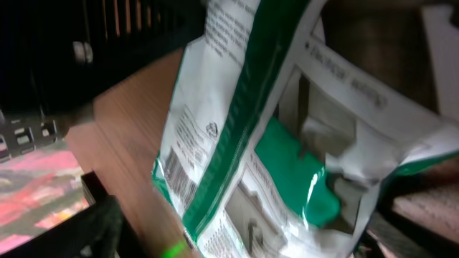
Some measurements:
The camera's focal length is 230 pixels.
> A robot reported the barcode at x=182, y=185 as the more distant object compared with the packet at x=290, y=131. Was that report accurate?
Yes
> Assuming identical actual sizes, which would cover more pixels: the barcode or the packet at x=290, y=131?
The packet
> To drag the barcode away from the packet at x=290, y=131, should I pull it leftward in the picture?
Yes
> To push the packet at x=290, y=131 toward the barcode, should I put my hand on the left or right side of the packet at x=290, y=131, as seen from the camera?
Right
